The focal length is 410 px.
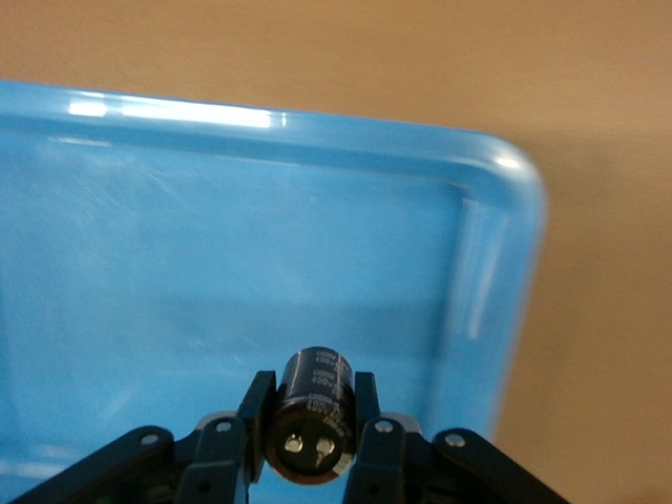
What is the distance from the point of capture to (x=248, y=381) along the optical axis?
0.803 ft

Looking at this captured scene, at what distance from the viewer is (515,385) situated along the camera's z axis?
242mm

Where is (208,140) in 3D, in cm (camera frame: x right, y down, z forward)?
(-6.4, -5.7, 19.9)

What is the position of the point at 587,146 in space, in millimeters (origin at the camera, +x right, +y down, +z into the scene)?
(126, -56, 206)

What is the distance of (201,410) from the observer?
25.1 centimetres

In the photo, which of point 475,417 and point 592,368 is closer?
point 475,417

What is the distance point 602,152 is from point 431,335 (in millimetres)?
131

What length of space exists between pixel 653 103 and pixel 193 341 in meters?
0.275

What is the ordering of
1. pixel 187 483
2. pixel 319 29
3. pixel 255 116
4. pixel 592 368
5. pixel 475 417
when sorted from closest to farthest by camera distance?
pixel 187 483
pixel 255 116
pixel 319 29
pixel 475 417
pixel 592 368

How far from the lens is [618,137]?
20.4 cm

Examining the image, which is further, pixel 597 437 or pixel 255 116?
pixel 597 437

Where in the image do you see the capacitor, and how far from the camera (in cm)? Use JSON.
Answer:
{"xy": [312, 415], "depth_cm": 12.7}

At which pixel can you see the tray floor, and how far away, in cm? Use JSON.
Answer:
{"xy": [210, 263], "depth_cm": 22.6}

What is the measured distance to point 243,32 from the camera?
19.7 centimetres

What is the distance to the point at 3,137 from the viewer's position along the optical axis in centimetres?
21.1

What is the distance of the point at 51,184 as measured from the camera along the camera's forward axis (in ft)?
0.712

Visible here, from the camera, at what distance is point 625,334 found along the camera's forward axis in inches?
9.11

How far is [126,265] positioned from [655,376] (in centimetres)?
31.4

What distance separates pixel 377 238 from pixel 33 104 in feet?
0.555
